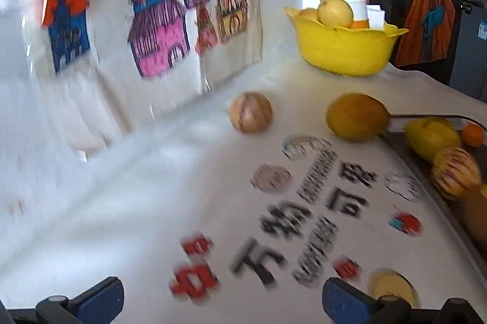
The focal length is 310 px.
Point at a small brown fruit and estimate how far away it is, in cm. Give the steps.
Position in the image: (251, 115)
Endpoints: (228, 112), (272, 112)
Size in the image = 272 − 228 = 44 px
Physical size ≈ 4.8 cm
Distance = focal length × physical size / size in the image = 310 × 4.8 / 44 = 33.8 cm
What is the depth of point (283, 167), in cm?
29.1
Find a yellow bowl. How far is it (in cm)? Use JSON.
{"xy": [351, 52], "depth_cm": 42.1}
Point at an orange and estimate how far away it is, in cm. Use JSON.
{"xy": [473, 134], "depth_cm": 29.8}
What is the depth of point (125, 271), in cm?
20.8
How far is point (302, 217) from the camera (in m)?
0.242
